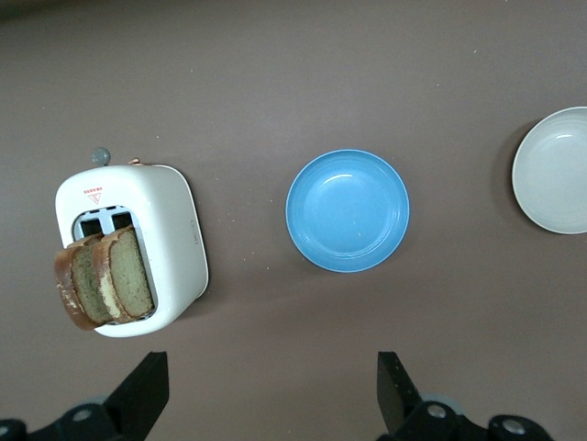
Input: What is the camera-relative position of the toaster, in centimetres, with the axes x right, y down, z forward?
Output: -23.5, -3.3, 43.8
Input: Report the vector from the camera to the bread slice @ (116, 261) as three numbers in centimetres, with axes x right, y down, z forward.
Output: -20.4, 4.2, 40.1
